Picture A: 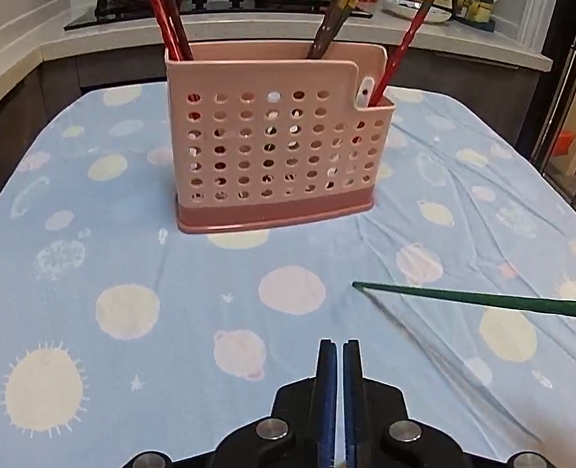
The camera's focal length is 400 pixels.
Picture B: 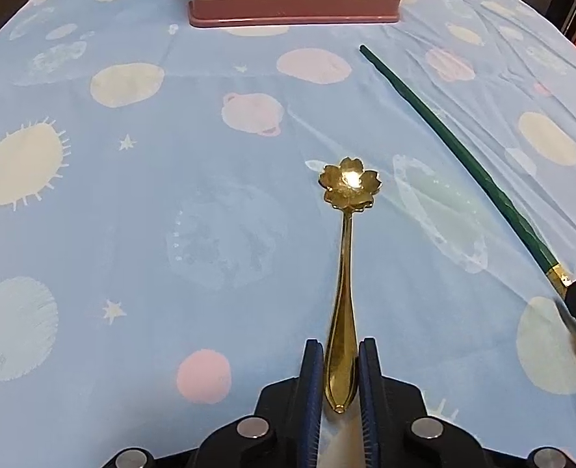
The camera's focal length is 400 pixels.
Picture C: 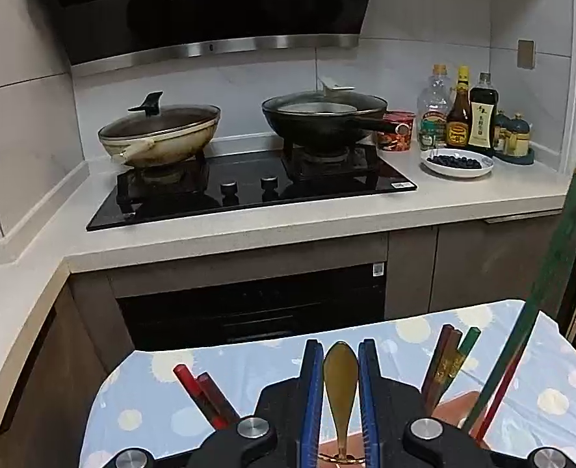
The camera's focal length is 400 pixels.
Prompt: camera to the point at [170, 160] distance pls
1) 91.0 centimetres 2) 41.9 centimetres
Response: 1

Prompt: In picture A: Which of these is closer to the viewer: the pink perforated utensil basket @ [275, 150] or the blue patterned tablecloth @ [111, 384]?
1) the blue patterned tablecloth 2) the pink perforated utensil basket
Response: 1

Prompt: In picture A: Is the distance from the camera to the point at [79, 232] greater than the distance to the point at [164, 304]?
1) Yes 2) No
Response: 1

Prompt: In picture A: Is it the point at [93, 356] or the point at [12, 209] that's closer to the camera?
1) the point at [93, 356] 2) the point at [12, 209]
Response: 1

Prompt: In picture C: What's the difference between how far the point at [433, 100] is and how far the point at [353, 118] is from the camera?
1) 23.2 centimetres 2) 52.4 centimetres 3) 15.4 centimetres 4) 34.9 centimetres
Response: 4

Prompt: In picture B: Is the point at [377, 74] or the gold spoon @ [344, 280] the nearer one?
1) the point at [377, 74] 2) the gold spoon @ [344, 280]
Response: 2

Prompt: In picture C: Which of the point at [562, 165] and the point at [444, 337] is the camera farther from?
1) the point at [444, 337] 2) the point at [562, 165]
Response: 2

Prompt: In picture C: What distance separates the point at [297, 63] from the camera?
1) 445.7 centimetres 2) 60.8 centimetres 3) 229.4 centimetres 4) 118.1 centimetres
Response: 4

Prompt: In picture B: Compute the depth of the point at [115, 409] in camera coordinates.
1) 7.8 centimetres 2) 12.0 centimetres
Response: 2

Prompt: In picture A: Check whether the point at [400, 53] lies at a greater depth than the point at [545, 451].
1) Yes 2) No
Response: 1

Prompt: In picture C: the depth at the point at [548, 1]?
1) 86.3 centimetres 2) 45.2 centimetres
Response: 1

